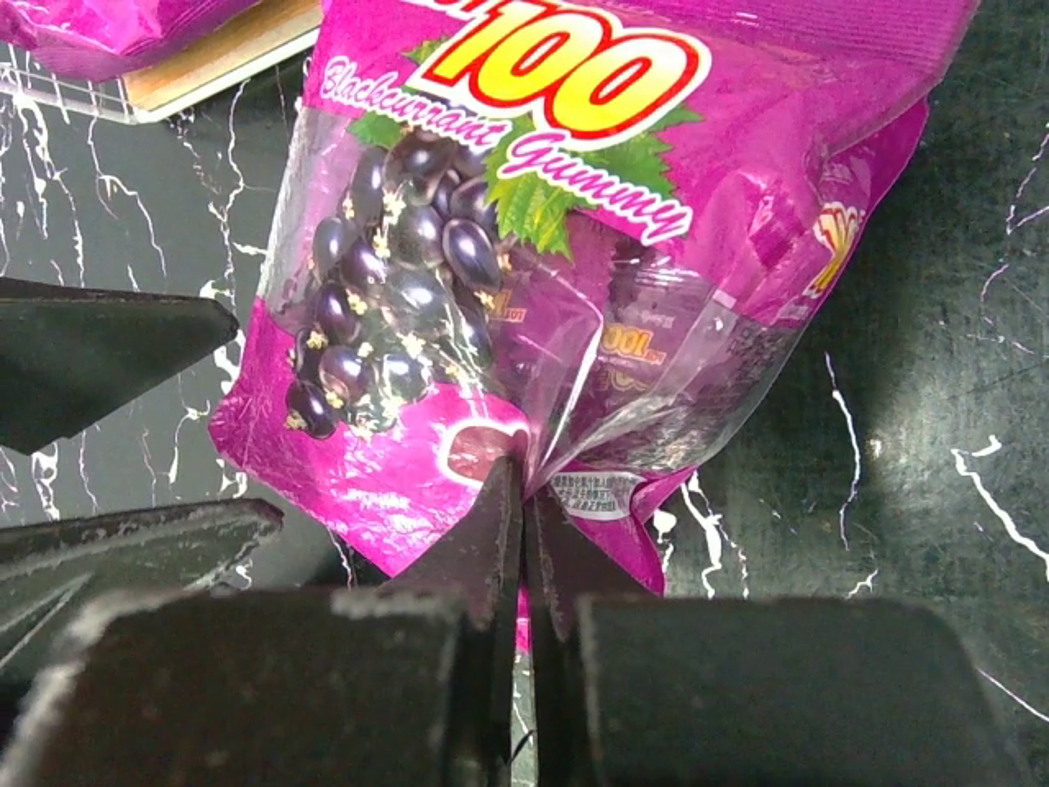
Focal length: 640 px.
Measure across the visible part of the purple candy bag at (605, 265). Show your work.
Actual span ~ 11.2 cm
Endpoints: (285, 176), (807, 321)
Span in the image = sqrt((807 - 285)**2 + (321 - 176)**2) = 542 px
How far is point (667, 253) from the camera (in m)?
0.101
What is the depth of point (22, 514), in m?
0.356
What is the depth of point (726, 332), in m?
0.108
